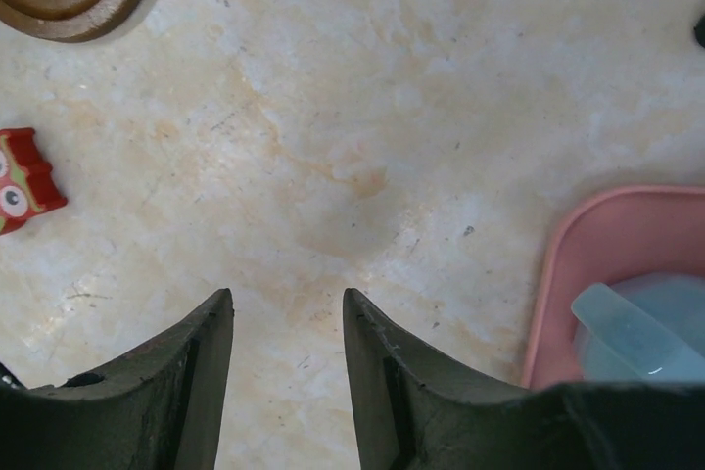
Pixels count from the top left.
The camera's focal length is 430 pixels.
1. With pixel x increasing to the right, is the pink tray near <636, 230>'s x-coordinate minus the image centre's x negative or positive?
Positive
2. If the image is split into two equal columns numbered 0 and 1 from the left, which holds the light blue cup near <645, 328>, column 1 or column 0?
Column 1
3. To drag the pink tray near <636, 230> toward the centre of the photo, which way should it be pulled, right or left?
Left
